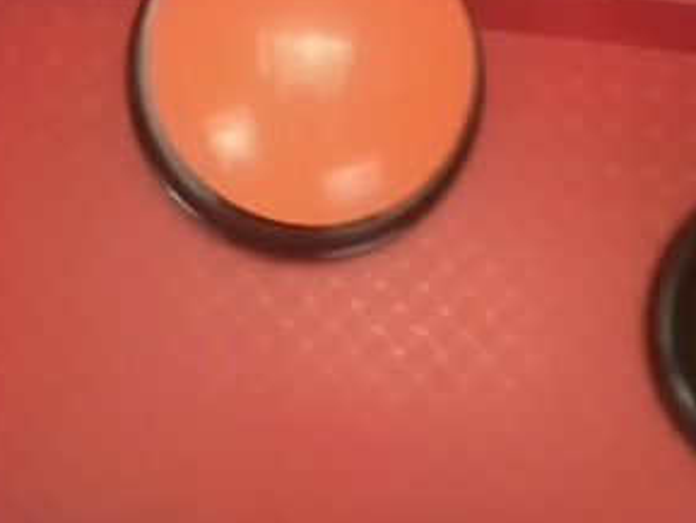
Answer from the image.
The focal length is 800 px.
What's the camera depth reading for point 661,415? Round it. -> 21 centimetres.
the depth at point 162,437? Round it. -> 21 centimetres.
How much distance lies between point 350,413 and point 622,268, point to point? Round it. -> 8 centimetres.
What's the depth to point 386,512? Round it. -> 20 centimetres.
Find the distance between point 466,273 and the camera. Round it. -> 21 centimetres.
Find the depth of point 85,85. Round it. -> 22 centimetres.
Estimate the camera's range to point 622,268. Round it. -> 21 centimetres.
